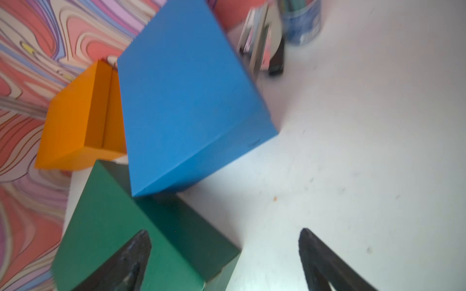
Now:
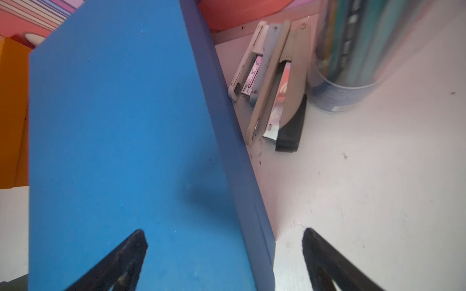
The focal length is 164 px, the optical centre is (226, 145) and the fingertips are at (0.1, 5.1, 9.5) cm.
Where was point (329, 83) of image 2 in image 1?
[292, 17]
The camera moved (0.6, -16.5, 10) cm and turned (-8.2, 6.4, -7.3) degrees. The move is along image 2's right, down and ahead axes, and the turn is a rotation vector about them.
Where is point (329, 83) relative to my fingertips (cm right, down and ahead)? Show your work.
Same point in image 1: (292, 17)
Lens distortion: small, but non-square pixels can throw off triangulation
Estimated depth ≈ 14.6 cm
Right of the camera ≈ 9.2 cm
Down from the camera ≈ -5.2 cm
Offset = (right, down, depth) - fingertips = (9.2, -5.2, 14.6) - (0.1, 5.1, 9.5) = (9.1, -10.3, 5.1) cm
Would closing now pinch that exact spot? no
